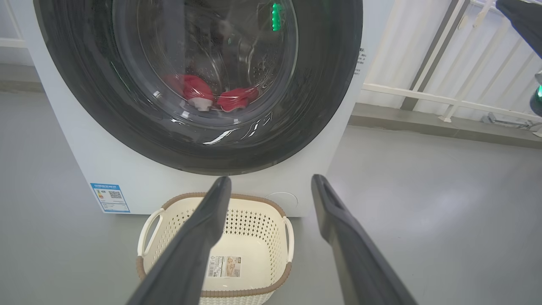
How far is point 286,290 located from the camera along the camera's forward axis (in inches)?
19.82

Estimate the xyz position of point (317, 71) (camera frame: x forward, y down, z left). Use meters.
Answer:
(0.350, -0.132, -0.081)

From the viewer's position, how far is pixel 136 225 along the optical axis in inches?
23.31

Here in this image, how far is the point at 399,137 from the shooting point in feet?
4.142

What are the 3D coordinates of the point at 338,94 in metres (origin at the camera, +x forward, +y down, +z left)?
(0.367, -0.097, -0.121)

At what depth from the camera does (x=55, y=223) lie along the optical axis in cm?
56.2

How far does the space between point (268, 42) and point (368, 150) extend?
902mm

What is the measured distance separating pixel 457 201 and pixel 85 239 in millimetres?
1346

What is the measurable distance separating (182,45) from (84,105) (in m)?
0.212

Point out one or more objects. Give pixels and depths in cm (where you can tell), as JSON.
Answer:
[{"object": "drum", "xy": [226, 42]}, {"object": "white railing", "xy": [444, 98], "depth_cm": 132.6}]

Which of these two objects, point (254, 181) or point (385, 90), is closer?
point (254, 181)

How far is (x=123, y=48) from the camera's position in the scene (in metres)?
0.353

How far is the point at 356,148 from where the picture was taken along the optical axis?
1.111 metres

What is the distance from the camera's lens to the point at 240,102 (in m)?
0.479

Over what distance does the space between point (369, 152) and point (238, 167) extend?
34.13 inches

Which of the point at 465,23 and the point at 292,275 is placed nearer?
the point at 292,275

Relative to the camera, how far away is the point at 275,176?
21.32 inches

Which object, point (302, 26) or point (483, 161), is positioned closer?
point (302, 26)
